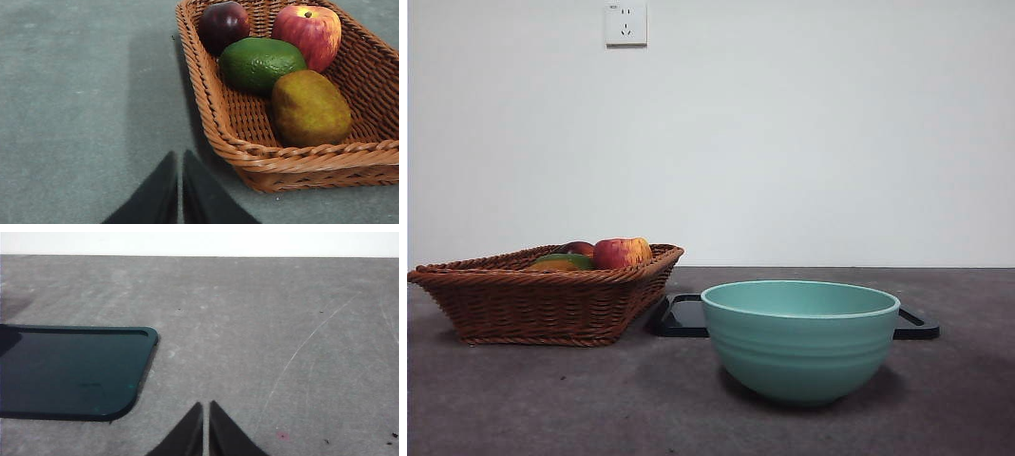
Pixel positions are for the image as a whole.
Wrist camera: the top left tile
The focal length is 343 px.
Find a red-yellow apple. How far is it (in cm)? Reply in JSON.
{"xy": [308, 33], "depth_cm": 34.1}
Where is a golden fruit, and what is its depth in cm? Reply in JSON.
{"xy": [310, 109], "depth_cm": 26.1}
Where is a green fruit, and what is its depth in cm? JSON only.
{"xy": [259, 62], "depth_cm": 31.5}
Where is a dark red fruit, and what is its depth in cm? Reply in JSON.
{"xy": [222, 25], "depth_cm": 38.1}
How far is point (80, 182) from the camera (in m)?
0.265
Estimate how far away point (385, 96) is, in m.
0.308
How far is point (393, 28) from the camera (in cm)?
51.9
